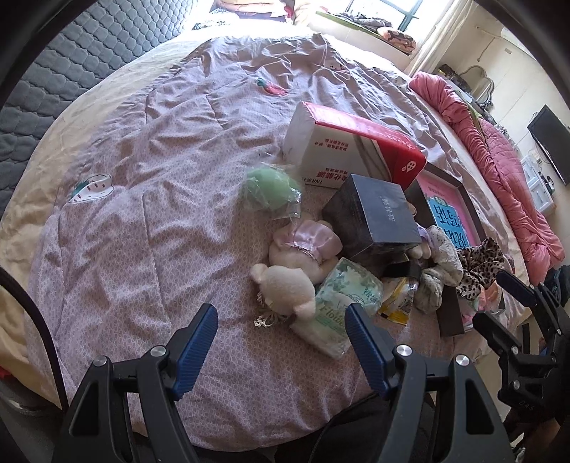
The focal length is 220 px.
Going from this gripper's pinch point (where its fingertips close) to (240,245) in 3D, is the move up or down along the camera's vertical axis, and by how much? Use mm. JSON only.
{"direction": "up", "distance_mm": 38}

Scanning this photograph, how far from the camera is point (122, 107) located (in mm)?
223

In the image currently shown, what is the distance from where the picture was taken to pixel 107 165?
0.18 m

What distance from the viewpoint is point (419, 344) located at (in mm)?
207

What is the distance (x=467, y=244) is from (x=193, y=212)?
0.46 metres

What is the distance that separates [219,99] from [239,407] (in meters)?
0.41

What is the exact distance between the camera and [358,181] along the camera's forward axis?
19.6 centimetres

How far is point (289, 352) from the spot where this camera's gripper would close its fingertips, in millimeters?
66

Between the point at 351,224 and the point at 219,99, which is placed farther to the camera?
the point at 219,99

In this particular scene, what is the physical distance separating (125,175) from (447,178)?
57.1 centimetres

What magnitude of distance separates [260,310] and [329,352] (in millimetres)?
67

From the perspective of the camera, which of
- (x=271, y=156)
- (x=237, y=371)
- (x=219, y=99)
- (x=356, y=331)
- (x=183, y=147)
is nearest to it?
(x=356, y=331)

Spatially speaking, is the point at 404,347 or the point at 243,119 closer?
the point at 404,347

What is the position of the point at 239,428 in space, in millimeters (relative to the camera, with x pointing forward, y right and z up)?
(134, -36, -149)

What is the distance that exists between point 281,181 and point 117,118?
0.28 meters

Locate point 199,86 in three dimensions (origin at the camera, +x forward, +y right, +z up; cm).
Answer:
(29.3, -15.1, 29.6)

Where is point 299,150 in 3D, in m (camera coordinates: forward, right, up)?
(0.230, 0.018, 0.113)

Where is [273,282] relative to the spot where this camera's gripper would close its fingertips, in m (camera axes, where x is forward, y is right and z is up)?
(0.038, -0.007, 0.009)

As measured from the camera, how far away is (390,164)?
0.781ft

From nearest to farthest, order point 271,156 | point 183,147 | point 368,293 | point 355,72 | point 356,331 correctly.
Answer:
point 356,331 → point 368,293 → point 183,147 → point 271,156 → point 355,72

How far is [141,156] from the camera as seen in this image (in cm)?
20.4

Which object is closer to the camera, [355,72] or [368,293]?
[368,293]

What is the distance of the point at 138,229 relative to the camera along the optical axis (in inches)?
6.53

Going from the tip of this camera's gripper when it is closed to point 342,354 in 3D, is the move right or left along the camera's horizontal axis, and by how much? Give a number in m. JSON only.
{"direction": "right", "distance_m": 0.049}

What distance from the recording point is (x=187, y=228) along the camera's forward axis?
18.2 cm

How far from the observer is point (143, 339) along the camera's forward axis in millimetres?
137

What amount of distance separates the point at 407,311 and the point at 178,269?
236mm
